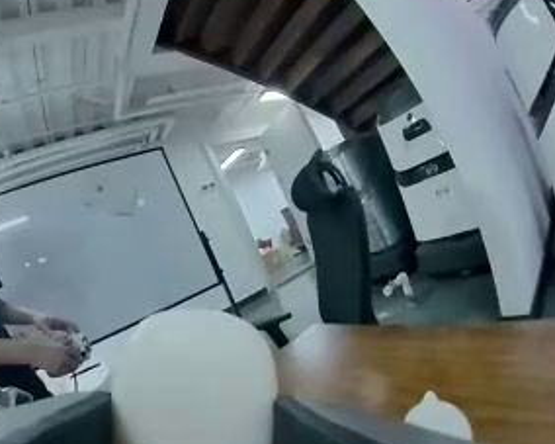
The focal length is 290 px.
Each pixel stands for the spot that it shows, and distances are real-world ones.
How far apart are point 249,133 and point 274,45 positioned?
5.560 ft

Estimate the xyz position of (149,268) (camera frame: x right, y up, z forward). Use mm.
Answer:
(-646, -238, 1389)

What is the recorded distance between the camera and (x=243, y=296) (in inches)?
128.74

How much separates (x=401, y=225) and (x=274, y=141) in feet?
6.998

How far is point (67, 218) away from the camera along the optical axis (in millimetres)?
1200

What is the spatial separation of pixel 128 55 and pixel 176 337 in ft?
8.111

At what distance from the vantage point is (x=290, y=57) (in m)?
2.442

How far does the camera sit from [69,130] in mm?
2565

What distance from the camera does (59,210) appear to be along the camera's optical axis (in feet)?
3.893

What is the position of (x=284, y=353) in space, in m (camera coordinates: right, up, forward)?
(0.023, -0.271, 0.592)

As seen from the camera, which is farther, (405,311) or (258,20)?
(258,20)

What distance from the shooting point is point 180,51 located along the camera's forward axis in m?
2.179

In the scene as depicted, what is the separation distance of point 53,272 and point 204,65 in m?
2.392

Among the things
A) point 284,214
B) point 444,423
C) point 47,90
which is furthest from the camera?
point 284,214

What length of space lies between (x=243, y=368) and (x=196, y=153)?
359.1 cm

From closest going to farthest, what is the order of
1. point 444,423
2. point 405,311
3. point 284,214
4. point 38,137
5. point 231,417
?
point 231,417 → point 444,423 → point 405,311 → point 38,137 → point 284,214

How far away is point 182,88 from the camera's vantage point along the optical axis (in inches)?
116.11

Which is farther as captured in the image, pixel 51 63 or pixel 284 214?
pixel 284 214

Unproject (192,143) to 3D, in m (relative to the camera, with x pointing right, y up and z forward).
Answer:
(-0.998, 0.972, 3.450)

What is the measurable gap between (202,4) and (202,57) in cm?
44.5

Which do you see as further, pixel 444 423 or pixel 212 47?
pixel 212 47

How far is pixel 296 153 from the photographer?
3.596 meters

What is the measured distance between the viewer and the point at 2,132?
1.930 m
